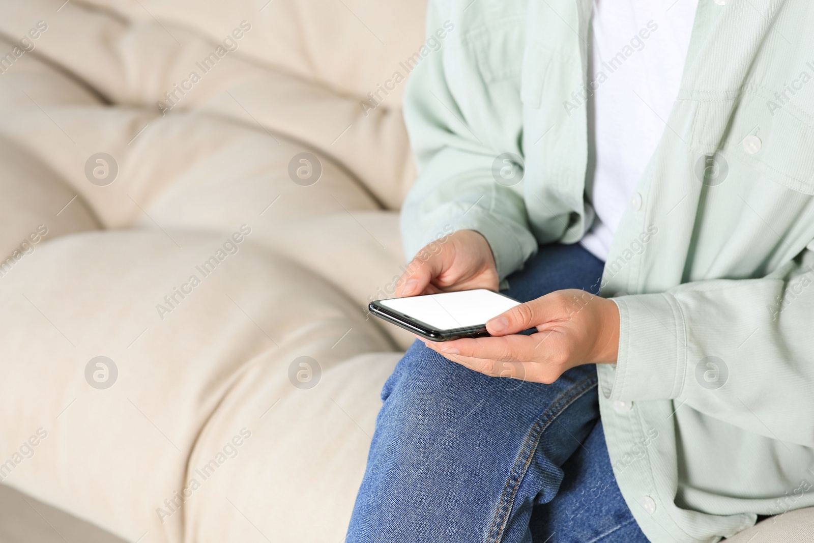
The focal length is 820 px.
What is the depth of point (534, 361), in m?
0.703
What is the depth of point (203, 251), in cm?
108.2
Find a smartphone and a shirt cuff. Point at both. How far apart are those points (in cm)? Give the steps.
Smartphone: at (443, 313), depth ~ 74.2 cm
Shirt cuff: at (649, 349), depth ~ 72.4 cm
Gap across the image ~ 18.3 cm
Depth gap = 74.2 - 72.4 = 1.8 cm
Straight-line distance = sqrt(gap across the image**2 + depth gap**2) = sqrt(18.3**2 + 1.8**2) = 18.4 cm
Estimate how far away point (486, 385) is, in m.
0.781
